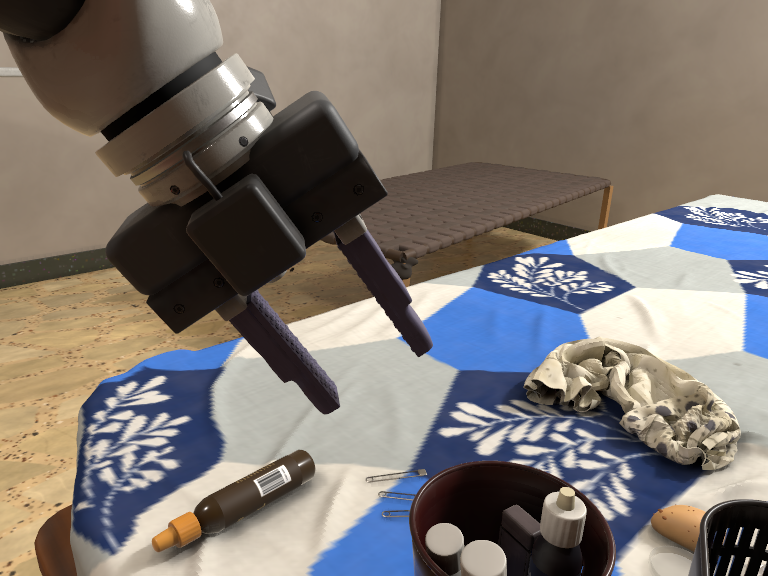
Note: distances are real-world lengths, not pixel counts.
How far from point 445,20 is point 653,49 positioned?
1365 mm

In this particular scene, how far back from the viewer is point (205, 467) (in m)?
0.513

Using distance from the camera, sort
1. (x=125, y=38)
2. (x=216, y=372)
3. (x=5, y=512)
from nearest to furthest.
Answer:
(x=125, y=38), (x=216, y=372), (x=5, y=512)

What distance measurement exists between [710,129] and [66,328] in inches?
111.80

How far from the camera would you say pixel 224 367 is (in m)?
0.672

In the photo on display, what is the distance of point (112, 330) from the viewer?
83.21 inches

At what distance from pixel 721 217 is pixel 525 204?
85.2 centimetres

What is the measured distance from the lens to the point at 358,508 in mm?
470

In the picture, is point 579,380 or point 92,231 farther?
point 92,231

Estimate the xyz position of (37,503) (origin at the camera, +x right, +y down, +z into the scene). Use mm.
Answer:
(-757, 471, 1281)

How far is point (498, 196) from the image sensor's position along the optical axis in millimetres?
2399

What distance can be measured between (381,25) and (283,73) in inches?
28.81

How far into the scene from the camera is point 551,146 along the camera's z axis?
3307mm

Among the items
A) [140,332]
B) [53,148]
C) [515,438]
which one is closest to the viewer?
[515,438]

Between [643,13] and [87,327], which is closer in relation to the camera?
[87,327]

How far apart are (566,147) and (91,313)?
8.225 ft

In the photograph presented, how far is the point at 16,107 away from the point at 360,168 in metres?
2.636

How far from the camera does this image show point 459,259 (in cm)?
301.6

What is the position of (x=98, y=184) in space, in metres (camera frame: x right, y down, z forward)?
(-1.275, -0.462, 2.618)

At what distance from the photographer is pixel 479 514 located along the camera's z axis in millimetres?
364

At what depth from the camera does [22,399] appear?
1.671 meters

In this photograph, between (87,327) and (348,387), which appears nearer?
(348,387)

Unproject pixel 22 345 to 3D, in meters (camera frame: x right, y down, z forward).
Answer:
(-1.224, 0.195, 1.985)
